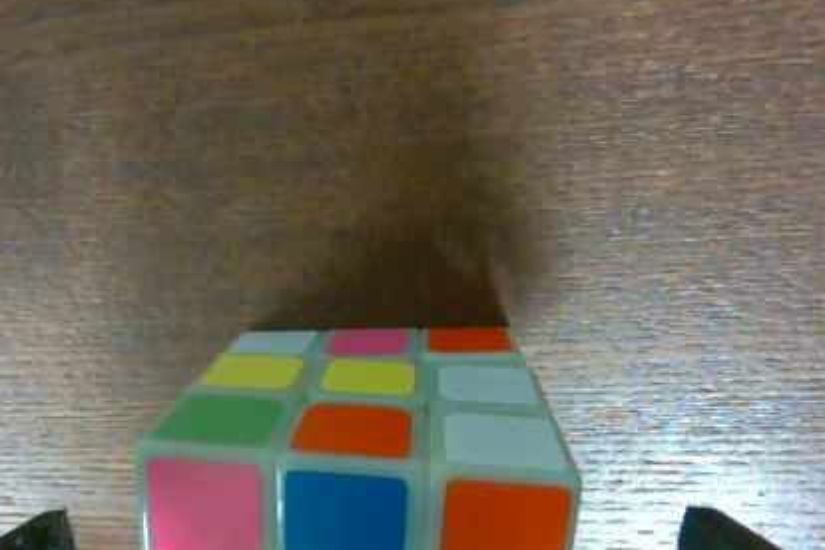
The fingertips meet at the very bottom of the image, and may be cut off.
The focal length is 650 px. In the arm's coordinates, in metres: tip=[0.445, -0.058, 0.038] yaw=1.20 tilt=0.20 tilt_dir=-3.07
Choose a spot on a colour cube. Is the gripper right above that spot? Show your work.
Colour cube: pixel (359, 475)
Spot straight below the gripper: (359, 547)
Offset right in the image ≈ 0.002 m
Offset up in the image ≈ 0.018 m
Image right, in the arm's axes = (cos(yaw), sin(yaw)) = (cos(1.20), sin(1.20)) = (0.362, 0.932)
Image up, in the arm's axes = (-sin(yaw), cos(yaw)) = (-0.932, 0.362)
Move = offset right · image right + offset up · image up = 0.002 · (0.362, 0.932) + 0.018 · (-0.932, 0.362) = (-0.016, 0.008) m
Goal = tip + move = (0.445, -0.058) + (-0.016, 0.008) = (0.429, -0.050) m
Distance to move = √((-0.016)² + 0.008²) = 0.018 m
Lined up (within 0.02 m)? 0.018 < 0.02, so yes
